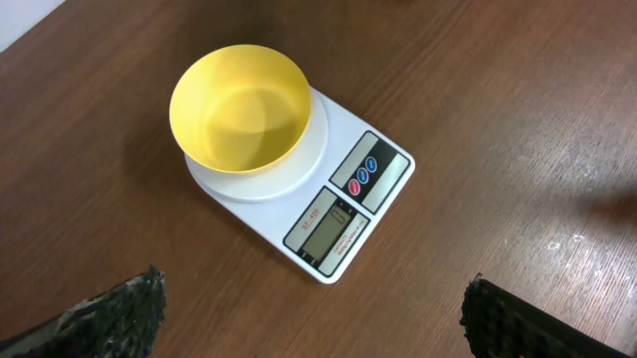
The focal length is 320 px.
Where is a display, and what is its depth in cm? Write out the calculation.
Position in the image: (336, 219)
Opposite edges: (310, 255), (343, 210)
Apparent size = √((343 - 310)² + (255 - 210)²) = 56 px
True size ≈ 5.2 cm
Depth = focal length × true size / apparent size = 320 × 5.2 / 56 = 29.7 cm
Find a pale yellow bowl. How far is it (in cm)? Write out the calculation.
Position in the image: (242, 99)
Opposite edges: (239, 45), (239, 172)
Apparent size = 172 - 45 = 127 px
True size ≈ 11.4 cm
Depth = focal length × true size / apparent size = 320 × 11.4 / 127 = 28.7 cm
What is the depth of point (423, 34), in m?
0.390
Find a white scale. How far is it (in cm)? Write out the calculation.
Position in the image: (313, 203)
Opposite edges: (253, 229), (344, 109)
Apparent size = √((344 - 253)² + (229 - 109)²) = 151 px
True size ≈ 15.1 cm
Depth = focal length × true size / apparent size = 320 × 15.1 / 151 = 32.0 cm
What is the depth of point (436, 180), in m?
0.337
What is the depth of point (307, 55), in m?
0.385
